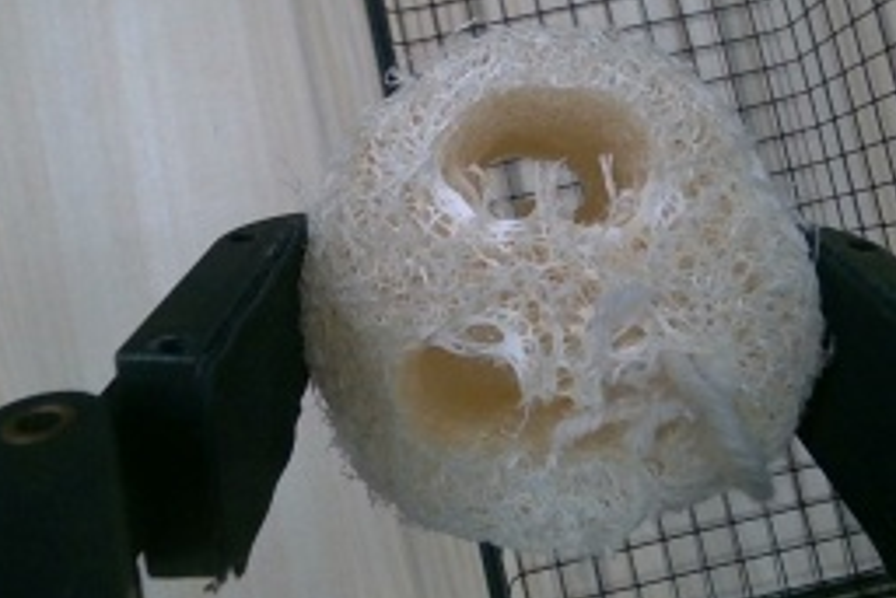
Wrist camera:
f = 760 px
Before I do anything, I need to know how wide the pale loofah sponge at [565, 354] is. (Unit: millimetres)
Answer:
Approximately 56 millimetres
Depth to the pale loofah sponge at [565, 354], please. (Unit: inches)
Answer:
Approximately 3.1 inches
